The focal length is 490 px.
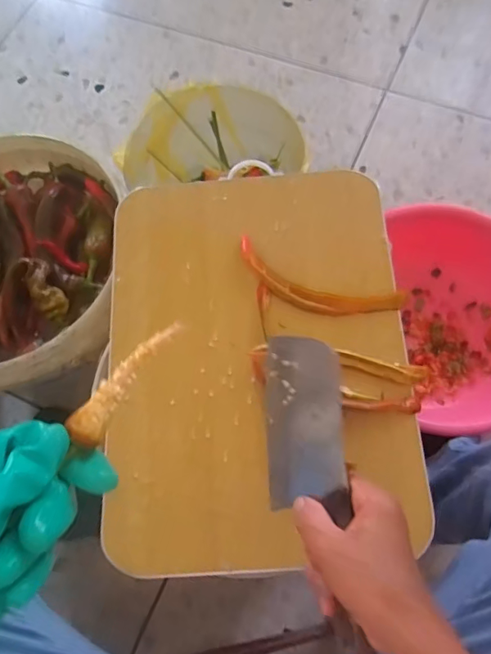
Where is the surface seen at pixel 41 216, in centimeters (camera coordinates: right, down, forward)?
(-25.6, -13.9, 61.1)

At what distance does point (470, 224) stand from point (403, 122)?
0.998ft

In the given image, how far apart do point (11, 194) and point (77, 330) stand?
0.720 ft

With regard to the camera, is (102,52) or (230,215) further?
(102,52)

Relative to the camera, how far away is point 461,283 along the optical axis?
2.860 ft

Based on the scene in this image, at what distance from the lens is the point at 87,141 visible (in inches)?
39.98

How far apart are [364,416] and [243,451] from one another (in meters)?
0.12

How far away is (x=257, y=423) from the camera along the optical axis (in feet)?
1.51

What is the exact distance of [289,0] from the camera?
114.0 cm

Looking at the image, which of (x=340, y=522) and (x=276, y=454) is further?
(x=276, y=454)

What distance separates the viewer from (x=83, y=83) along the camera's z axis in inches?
42.36

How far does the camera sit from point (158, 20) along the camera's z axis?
1.16 metres

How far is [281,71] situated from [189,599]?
1033 mm

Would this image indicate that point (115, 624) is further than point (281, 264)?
Yes

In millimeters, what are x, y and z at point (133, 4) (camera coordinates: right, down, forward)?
(-266, -769, 1164)

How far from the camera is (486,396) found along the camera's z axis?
2.641 ft

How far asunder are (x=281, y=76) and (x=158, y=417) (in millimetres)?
878

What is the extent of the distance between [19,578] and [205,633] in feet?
1.89

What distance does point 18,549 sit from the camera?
0.26 meters

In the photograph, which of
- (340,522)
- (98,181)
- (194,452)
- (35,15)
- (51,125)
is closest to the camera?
(340,522)

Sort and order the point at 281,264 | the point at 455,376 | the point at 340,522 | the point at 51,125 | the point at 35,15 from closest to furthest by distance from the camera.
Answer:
the point at 340,522 → the point at 281,264 → the point at 455,376 → the point at 51,125 → the point at 35,15

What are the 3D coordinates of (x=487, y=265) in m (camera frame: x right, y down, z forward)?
(0.416, -0.106, 0.840)

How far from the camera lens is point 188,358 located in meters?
0.48
